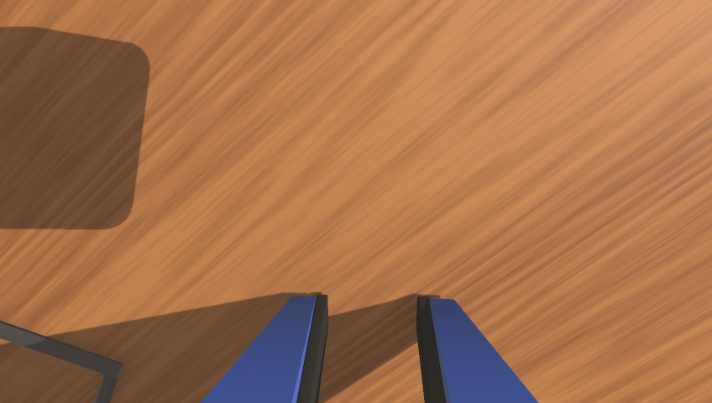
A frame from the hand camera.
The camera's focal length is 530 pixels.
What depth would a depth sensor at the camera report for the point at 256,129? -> Approximately 96 millimeters
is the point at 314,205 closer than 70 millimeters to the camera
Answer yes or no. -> No
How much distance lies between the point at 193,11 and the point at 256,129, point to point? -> Approximately 22 millimeters
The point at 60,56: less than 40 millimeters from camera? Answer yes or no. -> No
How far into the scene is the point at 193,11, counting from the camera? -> Approximately 89 millimeters
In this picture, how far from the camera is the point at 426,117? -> Approximately 94 millimeters
